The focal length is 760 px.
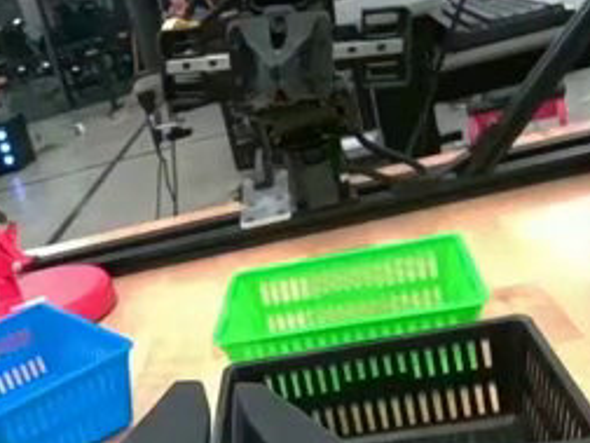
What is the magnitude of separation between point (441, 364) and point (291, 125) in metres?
0.38

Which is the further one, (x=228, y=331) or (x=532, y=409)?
(x=228, y=331)

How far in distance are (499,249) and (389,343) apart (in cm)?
25.7

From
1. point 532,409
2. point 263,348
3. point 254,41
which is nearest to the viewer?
point 532,409

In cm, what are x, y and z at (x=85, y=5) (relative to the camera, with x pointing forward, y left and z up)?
(512.5, 142.7, 146.7)

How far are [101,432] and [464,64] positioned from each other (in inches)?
33.45

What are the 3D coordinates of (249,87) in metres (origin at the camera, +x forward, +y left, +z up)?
(0.588, 0.037, 0.100)

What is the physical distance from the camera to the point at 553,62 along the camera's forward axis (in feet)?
2.46

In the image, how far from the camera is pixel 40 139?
18.771 ft

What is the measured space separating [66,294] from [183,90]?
0.735 ft

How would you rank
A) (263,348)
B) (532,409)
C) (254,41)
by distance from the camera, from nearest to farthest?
(532,409) → (263,348) → (254,41)

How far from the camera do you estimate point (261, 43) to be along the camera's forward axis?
578 millimetres

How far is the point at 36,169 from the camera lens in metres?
5.59

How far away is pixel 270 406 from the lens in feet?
0.32

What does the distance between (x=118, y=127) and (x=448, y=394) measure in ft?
18.00

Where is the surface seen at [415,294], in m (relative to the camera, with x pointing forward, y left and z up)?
(0.539, -0.079, -0.050)

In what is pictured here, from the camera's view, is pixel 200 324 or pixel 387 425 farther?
pixel 200 324

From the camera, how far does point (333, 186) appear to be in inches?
30.45

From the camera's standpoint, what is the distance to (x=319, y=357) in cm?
41.3

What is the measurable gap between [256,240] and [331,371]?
372 millimetres

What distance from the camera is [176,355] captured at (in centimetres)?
57.7

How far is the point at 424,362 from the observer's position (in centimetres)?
41.2

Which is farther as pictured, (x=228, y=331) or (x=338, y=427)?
(x=228, y=331)
